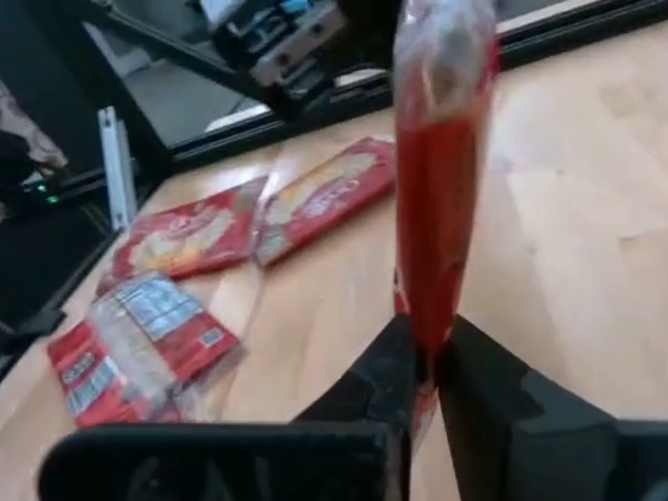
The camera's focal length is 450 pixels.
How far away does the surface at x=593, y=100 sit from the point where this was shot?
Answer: 36.0cm
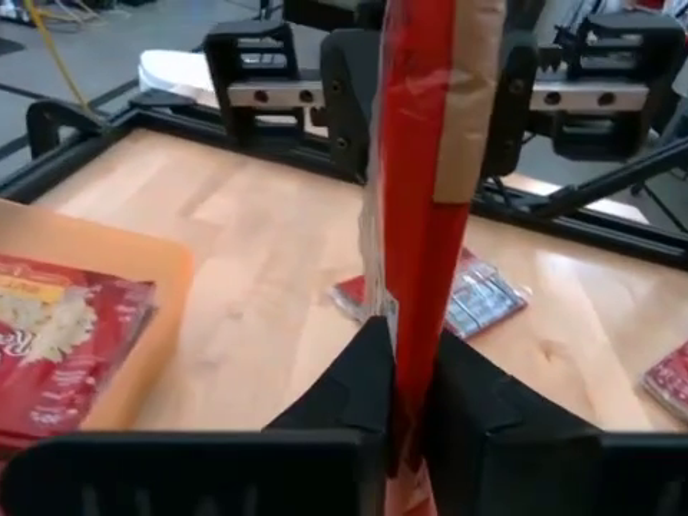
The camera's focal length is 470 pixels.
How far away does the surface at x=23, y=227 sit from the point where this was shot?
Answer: 28.4cm
